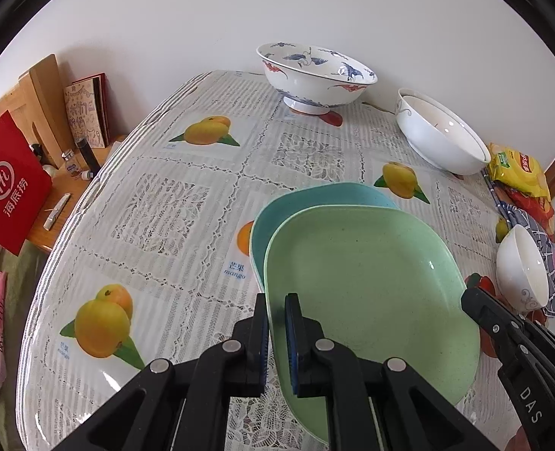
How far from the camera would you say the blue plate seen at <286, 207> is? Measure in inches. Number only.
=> 6.7
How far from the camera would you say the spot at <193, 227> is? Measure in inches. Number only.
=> 7.5
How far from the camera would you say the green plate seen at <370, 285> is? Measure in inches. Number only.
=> 5.6
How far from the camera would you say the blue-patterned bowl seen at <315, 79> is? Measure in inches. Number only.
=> 9.2
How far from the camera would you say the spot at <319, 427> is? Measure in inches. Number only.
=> 3.2
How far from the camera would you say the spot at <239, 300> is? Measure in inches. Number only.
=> 6.4
